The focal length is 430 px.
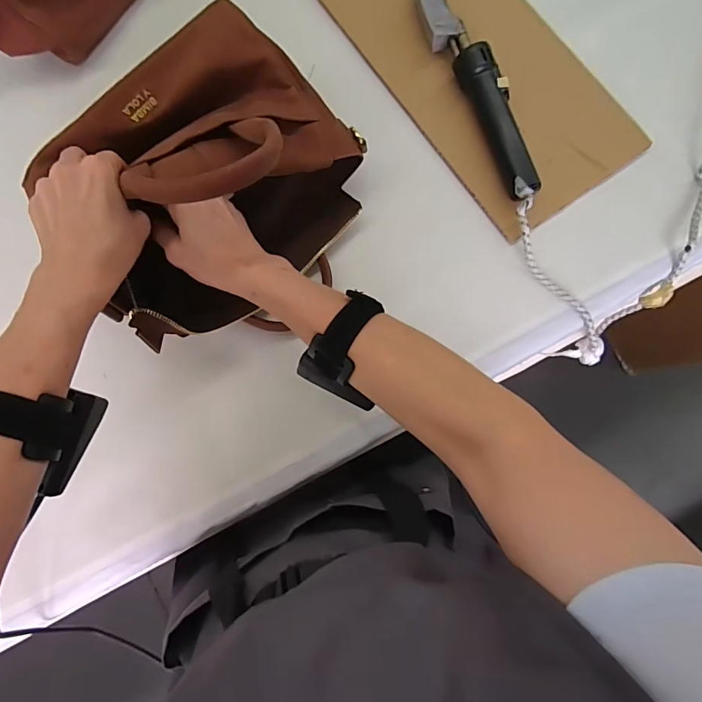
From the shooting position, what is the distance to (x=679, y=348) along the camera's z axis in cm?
116.9

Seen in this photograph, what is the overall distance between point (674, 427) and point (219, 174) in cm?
143.4

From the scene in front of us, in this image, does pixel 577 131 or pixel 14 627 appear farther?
pixel 577 131

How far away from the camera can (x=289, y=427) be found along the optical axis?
0.441 metres

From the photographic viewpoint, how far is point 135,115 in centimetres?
34.8

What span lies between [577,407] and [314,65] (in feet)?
4.699

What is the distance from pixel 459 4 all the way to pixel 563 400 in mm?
1352

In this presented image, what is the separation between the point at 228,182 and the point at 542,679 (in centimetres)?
28.0

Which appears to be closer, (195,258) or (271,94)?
(195,258)

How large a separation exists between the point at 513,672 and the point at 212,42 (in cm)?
45.7

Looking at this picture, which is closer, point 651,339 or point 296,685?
point 296,685

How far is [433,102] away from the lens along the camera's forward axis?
0.488 meters

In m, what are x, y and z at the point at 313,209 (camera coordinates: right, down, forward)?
(-0.041, -0.145, 0.440)

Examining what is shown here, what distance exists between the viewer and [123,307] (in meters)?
0.333

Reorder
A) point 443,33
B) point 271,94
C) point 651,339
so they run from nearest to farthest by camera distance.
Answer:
point 271,94
point 443,33
point 651,339

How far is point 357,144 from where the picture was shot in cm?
41.6

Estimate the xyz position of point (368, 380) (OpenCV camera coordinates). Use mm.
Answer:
(9, 19, 289)

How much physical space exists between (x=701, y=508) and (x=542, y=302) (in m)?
1.199

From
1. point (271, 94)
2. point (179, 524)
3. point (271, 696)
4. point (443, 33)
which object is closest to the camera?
point (271, 696)

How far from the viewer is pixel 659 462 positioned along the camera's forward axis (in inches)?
53.38

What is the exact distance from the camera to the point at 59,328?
23.9 centimetres

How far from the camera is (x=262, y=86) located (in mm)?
375

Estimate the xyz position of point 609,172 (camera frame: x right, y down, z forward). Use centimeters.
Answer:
(26.4, -18.6, 48.1)
